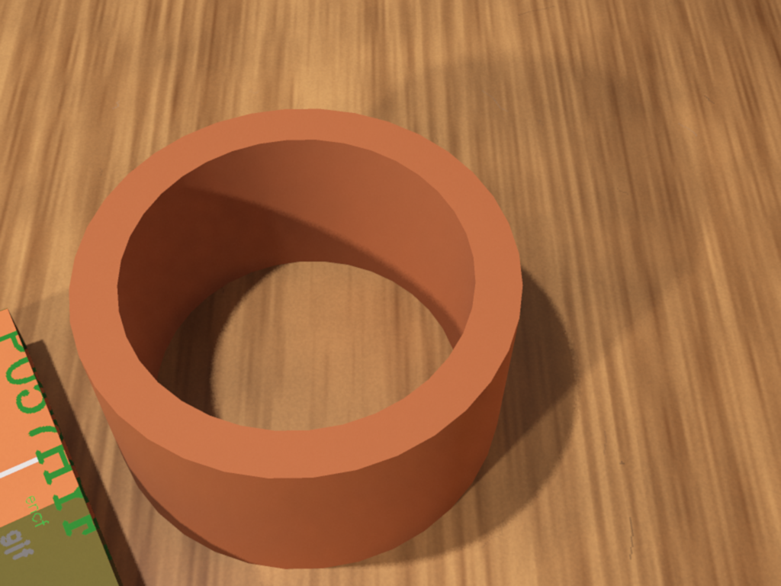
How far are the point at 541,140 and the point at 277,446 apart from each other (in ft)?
0.489

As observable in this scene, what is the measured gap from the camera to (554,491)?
0.823ft

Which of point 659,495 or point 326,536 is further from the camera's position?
point 659,495

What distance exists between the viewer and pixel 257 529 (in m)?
0.222

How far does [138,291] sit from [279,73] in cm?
11.2

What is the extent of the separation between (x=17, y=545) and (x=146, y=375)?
0.048 metres

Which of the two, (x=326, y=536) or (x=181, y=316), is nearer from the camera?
(x=326, y=536)

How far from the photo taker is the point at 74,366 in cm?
26.8

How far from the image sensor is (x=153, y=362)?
262 millimetres

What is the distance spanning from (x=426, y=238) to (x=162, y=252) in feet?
0.206

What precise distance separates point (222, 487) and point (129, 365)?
0.102 feet

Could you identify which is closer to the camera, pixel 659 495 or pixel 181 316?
pixel 659 495

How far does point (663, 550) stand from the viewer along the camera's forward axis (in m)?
0.243

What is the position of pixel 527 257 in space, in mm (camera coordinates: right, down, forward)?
(37, -10, 290)

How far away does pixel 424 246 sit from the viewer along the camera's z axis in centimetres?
26.1

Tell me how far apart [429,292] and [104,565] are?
10.4cm

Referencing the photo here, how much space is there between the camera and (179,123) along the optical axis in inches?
12.44

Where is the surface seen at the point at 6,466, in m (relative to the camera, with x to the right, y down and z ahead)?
(-0.084, 0.038, 0.233)

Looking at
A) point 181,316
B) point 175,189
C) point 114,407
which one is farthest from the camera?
point 181,316

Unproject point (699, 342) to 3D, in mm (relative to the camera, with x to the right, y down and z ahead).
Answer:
(80, 13, 275)

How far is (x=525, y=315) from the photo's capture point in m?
0.279

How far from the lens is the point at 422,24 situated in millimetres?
342

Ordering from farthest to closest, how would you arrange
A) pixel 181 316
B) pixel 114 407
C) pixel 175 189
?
pixel 181 316 → pixel 175 189 → pixel 114 407
